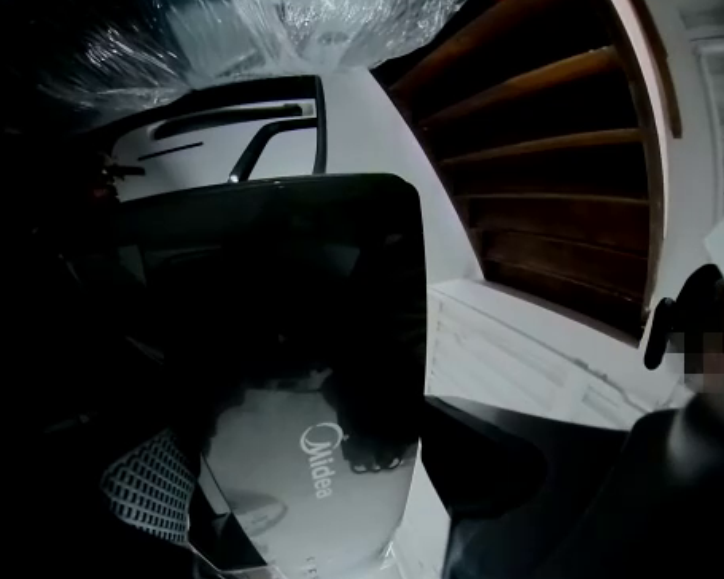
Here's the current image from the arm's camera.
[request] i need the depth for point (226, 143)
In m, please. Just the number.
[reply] 0.660
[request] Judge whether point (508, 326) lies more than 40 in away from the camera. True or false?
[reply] true
